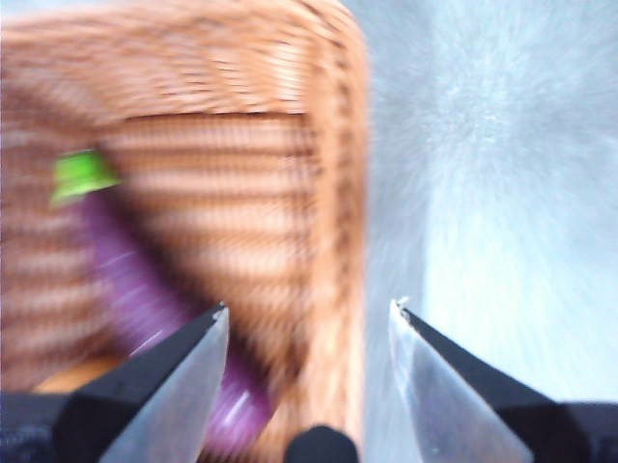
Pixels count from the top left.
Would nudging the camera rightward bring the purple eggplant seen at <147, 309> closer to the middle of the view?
no
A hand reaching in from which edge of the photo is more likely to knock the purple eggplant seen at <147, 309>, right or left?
left
